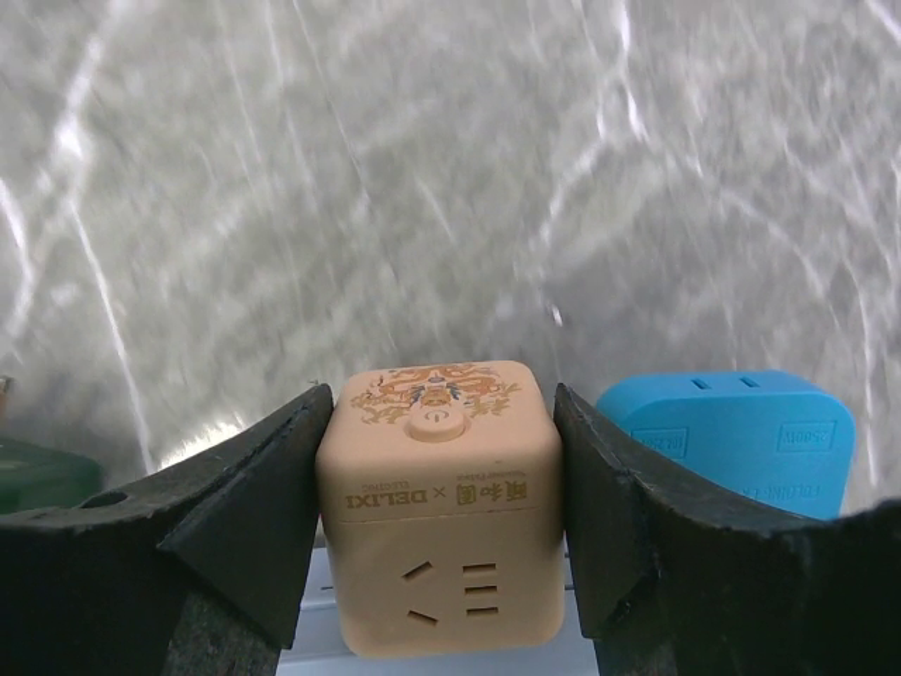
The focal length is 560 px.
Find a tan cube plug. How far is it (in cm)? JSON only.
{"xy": [439, 461], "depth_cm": 12.0}
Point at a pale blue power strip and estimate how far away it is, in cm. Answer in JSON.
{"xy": [770, 437], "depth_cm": 15.2}
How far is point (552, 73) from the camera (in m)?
0.23
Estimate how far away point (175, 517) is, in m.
0.07
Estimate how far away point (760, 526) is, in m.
0.06
